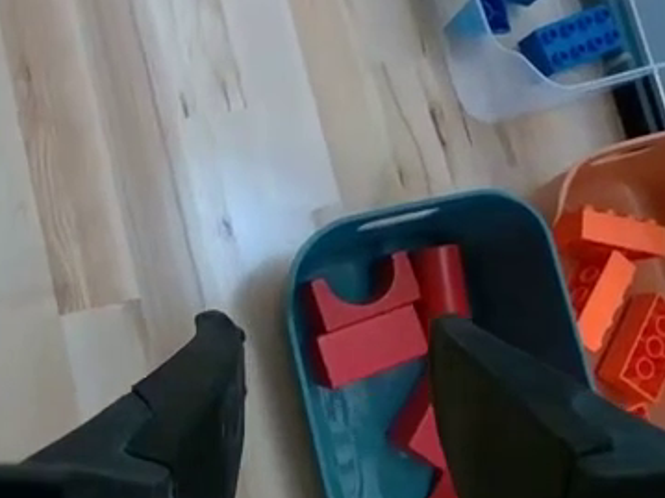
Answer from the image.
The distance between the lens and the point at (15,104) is 32.2 centimetres.
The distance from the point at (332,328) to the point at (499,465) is 25.0 centimetres.
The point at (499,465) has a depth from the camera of 8.2 centimetres.
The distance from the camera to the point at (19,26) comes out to 32.9 centimetres.
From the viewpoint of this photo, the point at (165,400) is 7.1 centimetres away.
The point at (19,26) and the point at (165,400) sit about 33.7 centimetres from each other.
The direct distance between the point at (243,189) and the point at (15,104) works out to 13.8 centimetres.
